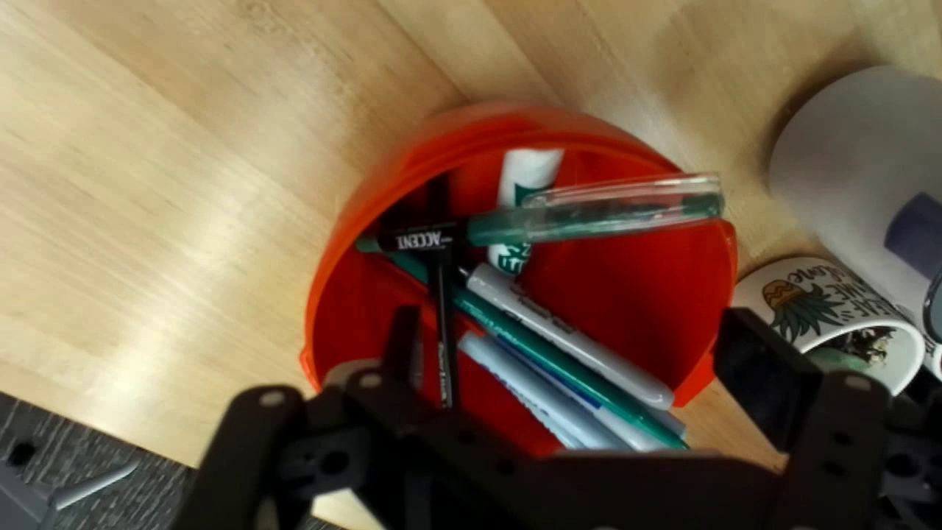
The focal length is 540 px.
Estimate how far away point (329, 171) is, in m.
0.22
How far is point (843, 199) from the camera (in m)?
0.20
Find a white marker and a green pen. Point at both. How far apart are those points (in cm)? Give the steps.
White marker: pixel (491, 284), depth ≈ 19.3 cm
Green pen: pixel (498, 322), depth ≈ 19.2 cm
Gap in the image plane ≈ 1.4 cm
Depth gap = 19.3 - 19.2 = 0.1 cm
Total distance = √(gap in the image plane² + depth gap²) = √(1.4² + 0.1²) = 1.4 cm
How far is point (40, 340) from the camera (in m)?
0.25
